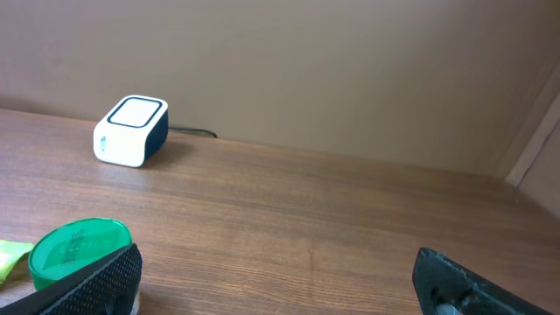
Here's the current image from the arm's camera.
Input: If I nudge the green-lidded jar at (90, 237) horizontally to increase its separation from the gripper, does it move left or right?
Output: left
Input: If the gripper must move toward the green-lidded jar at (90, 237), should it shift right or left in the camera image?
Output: left
